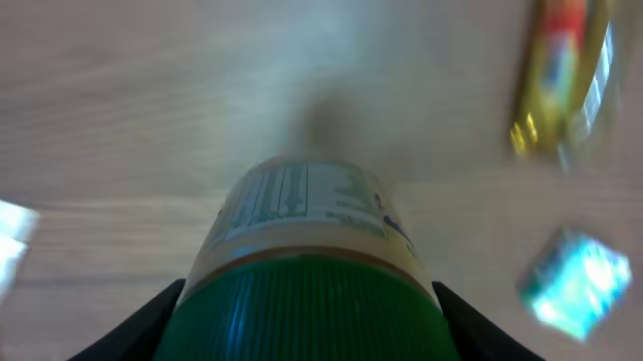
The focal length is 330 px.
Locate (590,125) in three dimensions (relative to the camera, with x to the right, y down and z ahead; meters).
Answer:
(0.218, -0.042, 0.258)

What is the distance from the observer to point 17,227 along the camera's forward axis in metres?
0.277

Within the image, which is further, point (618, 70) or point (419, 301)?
point (618, 70)

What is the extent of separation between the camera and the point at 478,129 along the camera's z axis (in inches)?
10.24

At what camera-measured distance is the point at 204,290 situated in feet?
0.223

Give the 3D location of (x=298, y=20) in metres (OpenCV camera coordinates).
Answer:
(-0.014, -0.116, 0.238)

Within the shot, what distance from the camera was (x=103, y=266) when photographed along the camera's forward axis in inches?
11.50

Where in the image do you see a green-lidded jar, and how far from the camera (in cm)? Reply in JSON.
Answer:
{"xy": [300, 291], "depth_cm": 6.1}

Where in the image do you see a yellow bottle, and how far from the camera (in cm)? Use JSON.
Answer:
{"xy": [563, 69], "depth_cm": 23.9}

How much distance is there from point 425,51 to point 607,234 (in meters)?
0.231

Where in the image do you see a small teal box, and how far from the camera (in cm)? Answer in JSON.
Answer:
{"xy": [573, 281], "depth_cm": 26.8}

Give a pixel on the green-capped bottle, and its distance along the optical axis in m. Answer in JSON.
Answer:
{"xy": [300, 205], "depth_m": 0.082}

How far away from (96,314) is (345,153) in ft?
0.915

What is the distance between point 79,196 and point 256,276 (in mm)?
282

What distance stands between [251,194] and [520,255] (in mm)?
290

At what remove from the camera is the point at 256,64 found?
24.6 cm

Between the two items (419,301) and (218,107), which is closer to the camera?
(419,301)

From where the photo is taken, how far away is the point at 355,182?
97mm

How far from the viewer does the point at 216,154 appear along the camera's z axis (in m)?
0.265

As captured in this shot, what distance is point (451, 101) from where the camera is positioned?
10.00 inches
